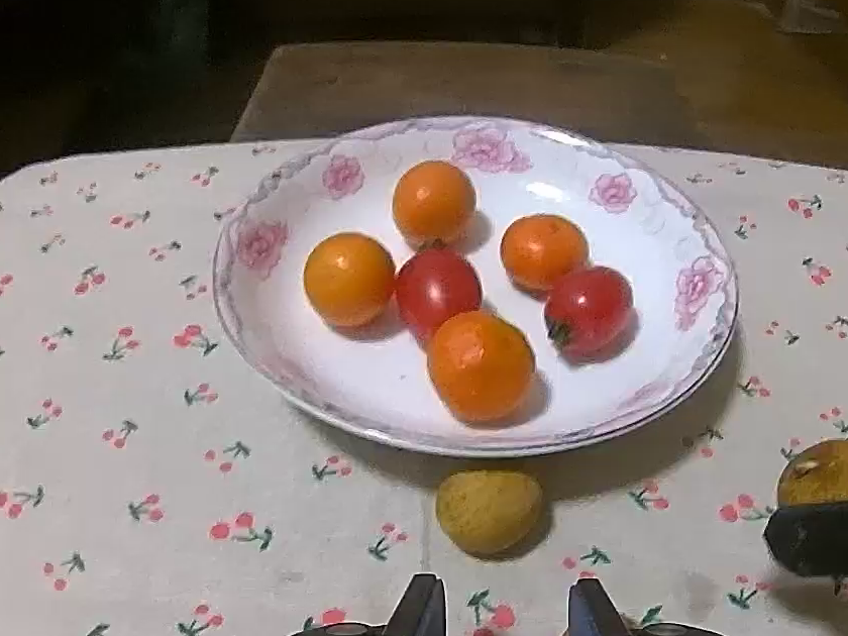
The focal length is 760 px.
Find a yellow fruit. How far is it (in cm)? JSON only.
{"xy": [483, 510], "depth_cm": 20.6}
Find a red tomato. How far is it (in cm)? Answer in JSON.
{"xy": [438, 287], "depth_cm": 24.5}
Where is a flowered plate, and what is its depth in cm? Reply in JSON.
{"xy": [371, 387], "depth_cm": 24.7}
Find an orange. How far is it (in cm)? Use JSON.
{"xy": [483, 364], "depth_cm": 22.2}
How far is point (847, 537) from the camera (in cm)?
15.7
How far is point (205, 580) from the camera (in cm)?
20.4
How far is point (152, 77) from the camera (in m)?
0.793
